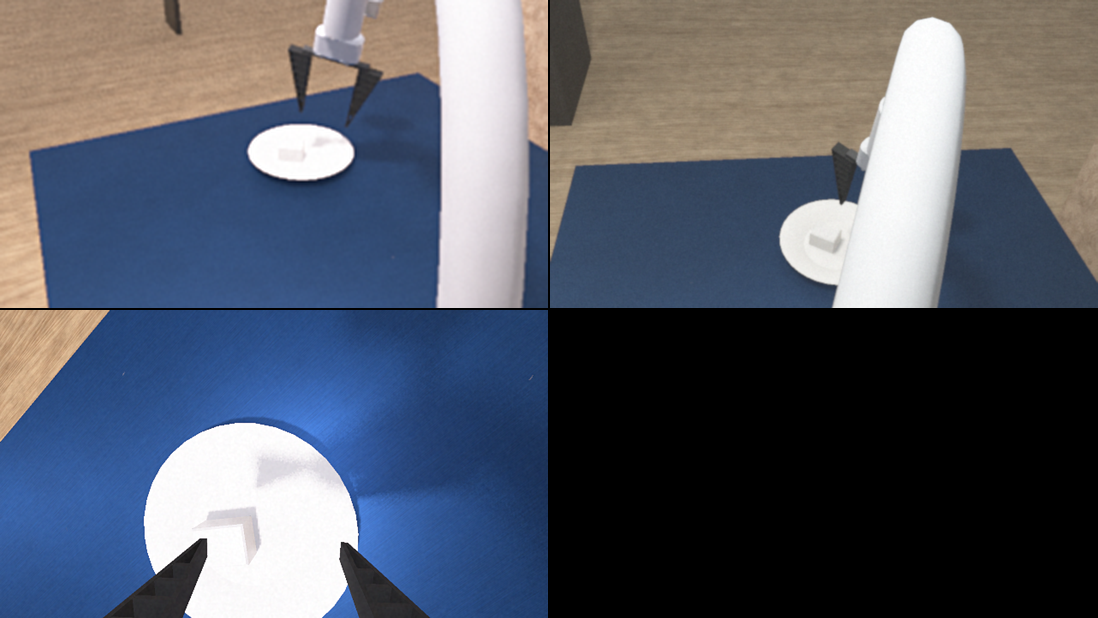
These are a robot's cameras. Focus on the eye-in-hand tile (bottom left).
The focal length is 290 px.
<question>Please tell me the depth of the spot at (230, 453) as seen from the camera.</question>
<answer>It's 20.1 centimeters away.</answer>
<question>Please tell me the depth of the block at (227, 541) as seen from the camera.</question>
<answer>It's 18.8 centimeters away.</answer>
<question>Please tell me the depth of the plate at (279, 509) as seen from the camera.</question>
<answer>It's 20.4 centimeters away.</answer>
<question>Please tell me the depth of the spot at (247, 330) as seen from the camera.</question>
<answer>It's 20.4 centimeters away.</answer>
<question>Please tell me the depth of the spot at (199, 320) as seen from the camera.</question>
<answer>It's 20.9 centimeters away.</answer>
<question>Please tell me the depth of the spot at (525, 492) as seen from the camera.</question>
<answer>It's 18.0 centimeters away.</answer>
